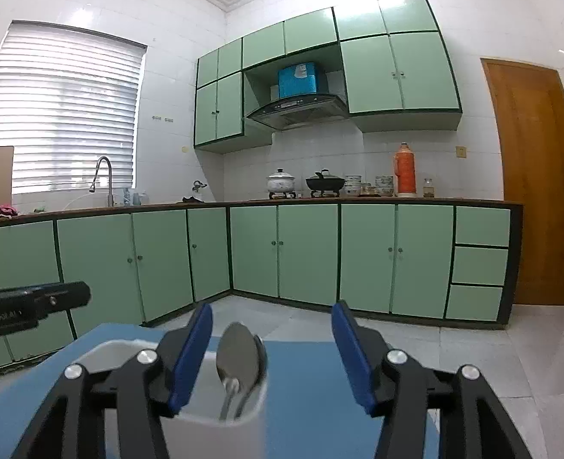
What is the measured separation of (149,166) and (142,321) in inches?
51.31

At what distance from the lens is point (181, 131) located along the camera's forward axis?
2294 mm

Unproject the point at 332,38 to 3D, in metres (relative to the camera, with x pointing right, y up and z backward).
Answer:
(0.397, 1.470, -1.606)

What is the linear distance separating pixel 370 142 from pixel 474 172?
895mm

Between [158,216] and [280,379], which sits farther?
[158,216]

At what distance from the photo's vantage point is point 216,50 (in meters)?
2.197

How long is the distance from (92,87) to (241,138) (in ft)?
4.618

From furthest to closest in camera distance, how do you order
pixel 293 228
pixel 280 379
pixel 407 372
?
pixel 293 228 → pixel 280 379 → pixel 407 372

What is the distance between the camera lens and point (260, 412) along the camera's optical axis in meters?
0.135

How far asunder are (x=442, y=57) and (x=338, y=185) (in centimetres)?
125.3

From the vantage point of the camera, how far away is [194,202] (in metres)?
1.986

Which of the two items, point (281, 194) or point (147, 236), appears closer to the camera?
point (147, 236)

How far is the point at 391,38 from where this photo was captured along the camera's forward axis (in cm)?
138.2

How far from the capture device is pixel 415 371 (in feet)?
0.205

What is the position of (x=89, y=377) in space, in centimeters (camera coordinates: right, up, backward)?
(-6.5, -4.9, -6.0)

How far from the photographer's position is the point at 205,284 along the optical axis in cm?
193.1

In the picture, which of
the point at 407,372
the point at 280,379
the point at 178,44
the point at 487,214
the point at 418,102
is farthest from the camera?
the point at 178,44

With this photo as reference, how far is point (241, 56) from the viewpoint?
2041 millimetres

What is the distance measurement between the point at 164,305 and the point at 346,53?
2.184 m

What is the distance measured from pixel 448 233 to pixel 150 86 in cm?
260.4

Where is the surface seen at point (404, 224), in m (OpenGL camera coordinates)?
(0.725, 0.032, -1.444)

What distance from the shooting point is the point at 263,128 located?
232.2 centimetres

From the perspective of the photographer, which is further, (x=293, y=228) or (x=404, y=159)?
(x=293, y=228)
